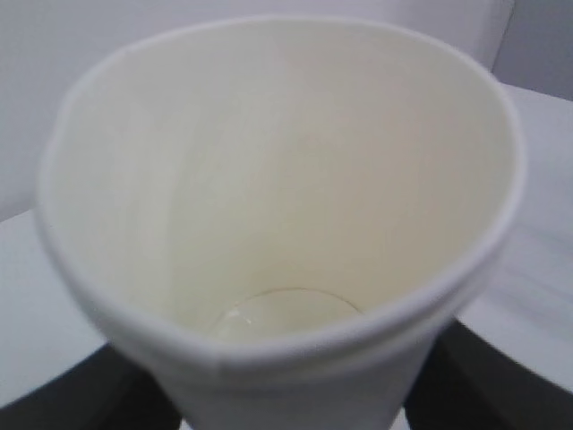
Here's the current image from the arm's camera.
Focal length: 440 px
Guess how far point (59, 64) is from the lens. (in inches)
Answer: 13.7 in from the camera.
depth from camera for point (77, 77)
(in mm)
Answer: It's about 365 mm away.
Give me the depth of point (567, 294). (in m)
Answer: 0.328 m or so.
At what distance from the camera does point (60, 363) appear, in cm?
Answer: Point (60, 363) sits about 25.5 cm away.
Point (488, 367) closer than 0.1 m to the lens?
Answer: yes
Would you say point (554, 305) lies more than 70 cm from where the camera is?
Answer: no
